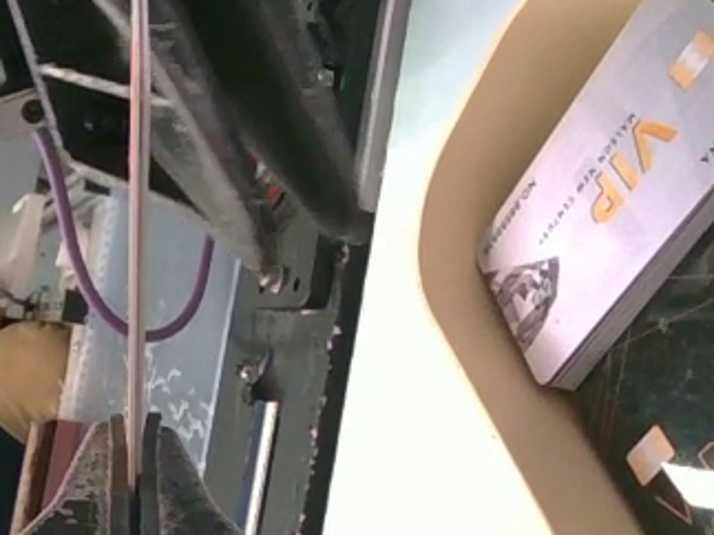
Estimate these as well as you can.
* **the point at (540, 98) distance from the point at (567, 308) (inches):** 2.4
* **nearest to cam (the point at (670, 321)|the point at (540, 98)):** point at (670, 321)
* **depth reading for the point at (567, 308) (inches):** 9.5
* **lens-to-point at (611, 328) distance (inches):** 9.1
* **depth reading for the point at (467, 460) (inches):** 12.1
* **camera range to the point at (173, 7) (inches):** 6.8
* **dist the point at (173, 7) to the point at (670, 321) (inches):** 4.9
